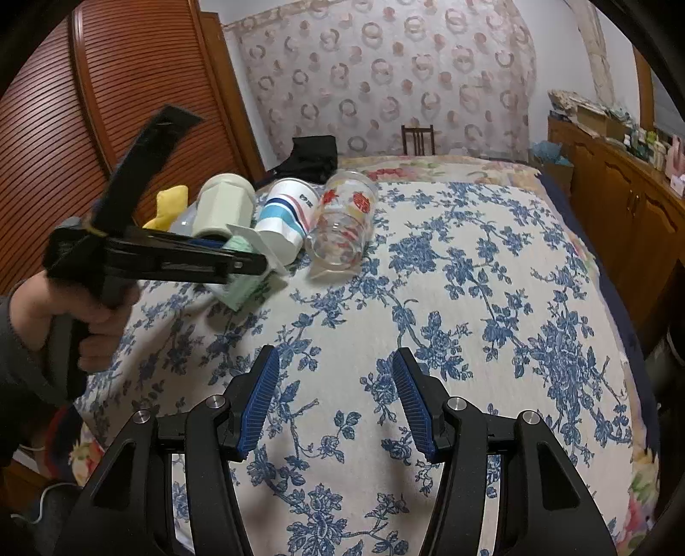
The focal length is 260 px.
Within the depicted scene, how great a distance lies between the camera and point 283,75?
1593 mm

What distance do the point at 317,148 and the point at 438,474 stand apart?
1.347 metres

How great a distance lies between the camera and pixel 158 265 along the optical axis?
0.400ft

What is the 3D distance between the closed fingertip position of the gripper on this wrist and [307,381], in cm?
5.7

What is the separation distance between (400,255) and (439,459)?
0.679ft

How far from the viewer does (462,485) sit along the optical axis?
0.044 meters

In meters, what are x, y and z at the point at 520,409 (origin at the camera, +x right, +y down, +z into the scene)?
(0.114, 0.077, 0.119)

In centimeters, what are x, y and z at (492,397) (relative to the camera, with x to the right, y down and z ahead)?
(9.8, 7.1, 13.2)

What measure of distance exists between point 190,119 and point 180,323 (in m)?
0.206

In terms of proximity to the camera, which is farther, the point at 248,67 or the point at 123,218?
the point at 248,67

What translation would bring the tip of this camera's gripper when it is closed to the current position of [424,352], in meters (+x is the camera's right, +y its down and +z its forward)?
(0.060, 0.011, 0.040)

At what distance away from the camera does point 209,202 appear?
0.280 m

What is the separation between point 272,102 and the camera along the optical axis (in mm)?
1782

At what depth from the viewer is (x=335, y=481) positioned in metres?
0.118

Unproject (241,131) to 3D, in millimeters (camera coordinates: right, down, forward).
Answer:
(-554, -899, 1293)

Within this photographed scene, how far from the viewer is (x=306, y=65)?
150.0cm

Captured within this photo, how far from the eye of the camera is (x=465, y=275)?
21.1 cm

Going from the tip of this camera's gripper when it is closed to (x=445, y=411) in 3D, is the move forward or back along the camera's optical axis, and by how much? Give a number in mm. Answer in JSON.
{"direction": "back", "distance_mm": 56}

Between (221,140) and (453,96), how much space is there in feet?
5.164

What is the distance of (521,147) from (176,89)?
86.64 inches

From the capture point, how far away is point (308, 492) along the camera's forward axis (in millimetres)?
115

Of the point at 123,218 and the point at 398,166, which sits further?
the point at 398,166

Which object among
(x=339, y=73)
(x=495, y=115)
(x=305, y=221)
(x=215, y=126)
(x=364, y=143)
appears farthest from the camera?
(x=364, y=143)

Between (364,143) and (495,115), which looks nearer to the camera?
(495,115)

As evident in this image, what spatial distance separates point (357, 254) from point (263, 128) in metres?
2.302

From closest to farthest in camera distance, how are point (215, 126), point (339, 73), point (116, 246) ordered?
1. point (116, 246)
2. point (215, 126)
3. point (339, 73)

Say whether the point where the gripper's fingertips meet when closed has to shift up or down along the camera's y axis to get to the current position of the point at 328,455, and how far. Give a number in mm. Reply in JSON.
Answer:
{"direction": "down", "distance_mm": 64}
